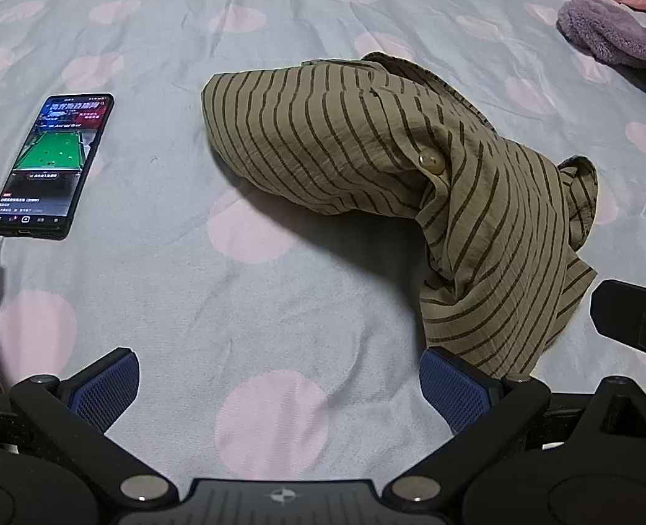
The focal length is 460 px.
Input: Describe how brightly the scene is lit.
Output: The scene is fairly well lit, with soft shadows falling on the bedding.
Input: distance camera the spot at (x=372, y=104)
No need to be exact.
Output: ~245 millimetres
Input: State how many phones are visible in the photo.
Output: One phone
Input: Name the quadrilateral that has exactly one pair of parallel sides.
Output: A trapezoid (trapezium)
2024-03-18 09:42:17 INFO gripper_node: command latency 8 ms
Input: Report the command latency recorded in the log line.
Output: 8 ms
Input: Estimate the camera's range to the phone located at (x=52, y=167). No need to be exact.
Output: ~333 millimetres
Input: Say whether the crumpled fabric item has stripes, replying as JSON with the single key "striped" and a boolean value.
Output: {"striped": true}
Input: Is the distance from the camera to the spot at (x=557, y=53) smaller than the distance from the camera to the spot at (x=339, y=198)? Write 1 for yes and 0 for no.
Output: 0
